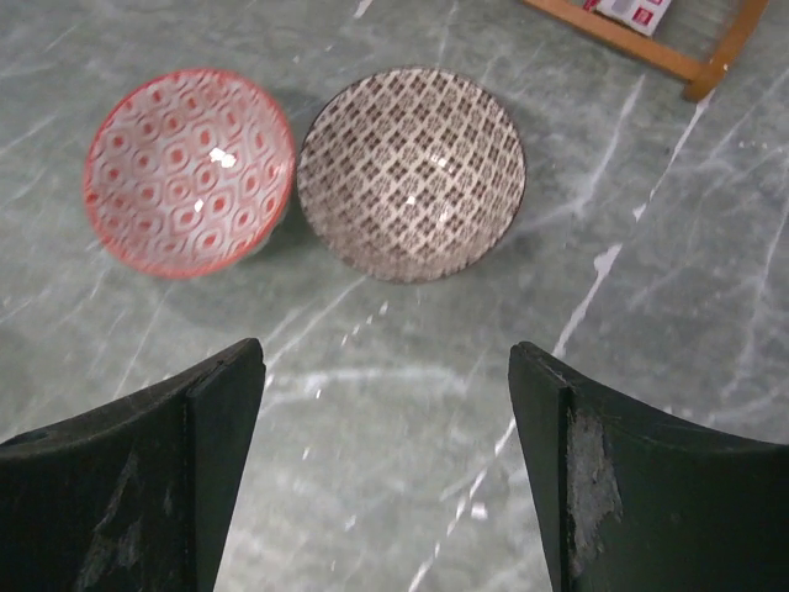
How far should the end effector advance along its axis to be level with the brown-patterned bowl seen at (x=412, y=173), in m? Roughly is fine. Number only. 0.16
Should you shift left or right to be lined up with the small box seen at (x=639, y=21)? right
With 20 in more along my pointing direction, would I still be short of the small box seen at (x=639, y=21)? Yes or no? no
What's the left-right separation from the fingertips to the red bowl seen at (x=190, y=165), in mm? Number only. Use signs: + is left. 132
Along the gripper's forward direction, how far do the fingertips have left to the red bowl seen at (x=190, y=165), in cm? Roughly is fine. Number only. 17
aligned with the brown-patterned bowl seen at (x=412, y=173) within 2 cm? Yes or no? no
